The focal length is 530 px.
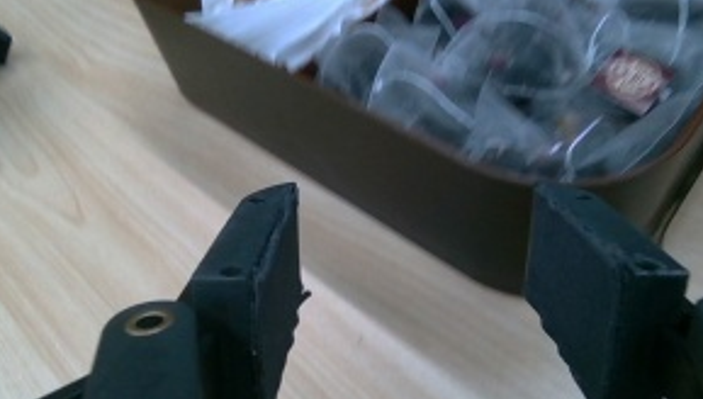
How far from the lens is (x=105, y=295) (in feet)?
0.697

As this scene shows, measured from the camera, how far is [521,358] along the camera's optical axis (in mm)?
172

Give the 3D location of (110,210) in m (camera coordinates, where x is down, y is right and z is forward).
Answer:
(0.005, -0.108, 0.241)

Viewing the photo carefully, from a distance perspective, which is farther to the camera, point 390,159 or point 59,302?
point 59,302

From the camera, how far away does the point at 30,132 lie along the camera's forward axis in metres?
0.286

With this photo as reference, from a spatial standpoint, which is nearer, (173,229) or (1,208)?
(173,229)

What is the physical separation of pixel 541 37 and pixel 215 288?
154mm

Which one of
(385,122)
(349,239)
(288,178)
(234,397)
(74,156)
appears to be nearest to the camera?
(234,397)

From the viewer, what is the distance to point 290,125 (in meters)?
0.208

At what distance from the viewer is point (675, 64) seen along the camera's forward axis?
0.169 meters

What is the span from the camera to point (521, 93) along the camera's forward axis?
6.95 inches

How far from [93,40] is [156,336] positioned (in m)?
0.327

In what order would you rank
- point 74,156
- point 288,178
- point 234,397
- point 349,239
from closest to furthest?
point 234,397, point 349,239, point 288,178, point 74,156

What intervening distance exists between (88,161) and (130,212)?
4.7 cm

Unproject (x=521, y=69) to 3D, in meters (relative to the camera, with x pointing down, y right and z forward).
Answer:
(-0.045, 0.059, 0.179)

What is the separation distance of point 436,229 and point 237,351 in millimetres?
118

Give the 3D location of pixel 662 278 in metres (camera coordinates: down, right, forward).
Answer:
(0.010, 0.041, 0.067)

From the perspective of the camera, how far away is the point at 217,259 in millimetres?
76

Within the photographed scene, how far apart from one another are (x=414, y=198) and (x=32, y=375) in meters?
0.151

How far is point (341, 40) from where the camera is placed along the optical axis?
19.7 centimetres

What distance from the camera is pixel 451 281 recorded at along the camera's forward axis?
0.193m
